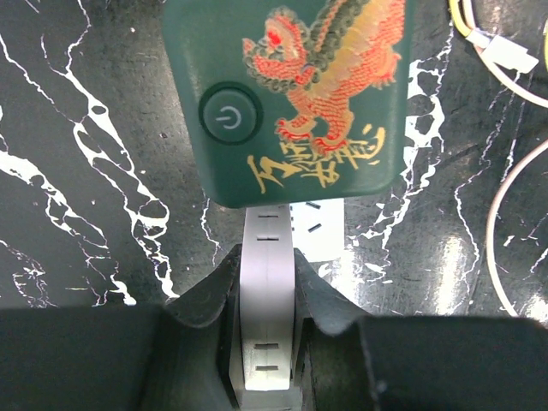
> Report the depth value at the round power button at pixel column 229, row 115. (in cm)
7.9 cm.
> What does the round power button at pixel column 229, row 115 measure across (cm)?
1.3 cm.
> how far between the dark green plug block at pixel column 292, row 87 and the round power button at pixel column 229, row 115
(in cm)
1.6 cm.
